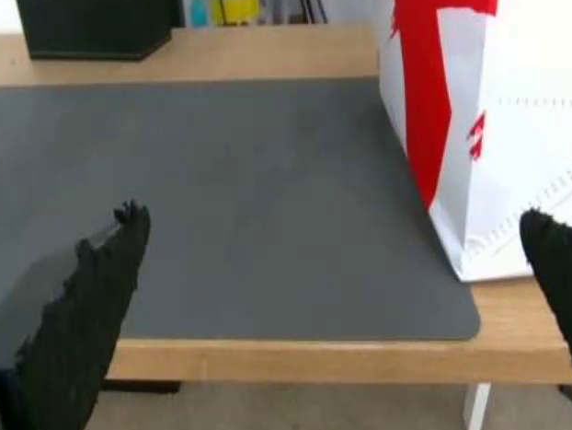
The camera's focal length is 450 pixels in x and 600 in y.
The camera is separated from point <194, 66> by 67.3 centimeters.
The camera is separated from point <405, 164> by 43.5 centimeters.
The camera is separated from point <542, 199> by 28.1 centimeters.
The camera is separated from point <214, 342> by 29.3 centimeters.
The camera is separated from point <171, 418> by 119.5 centimeters.
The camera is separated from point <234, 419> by 118.6 centimeters.
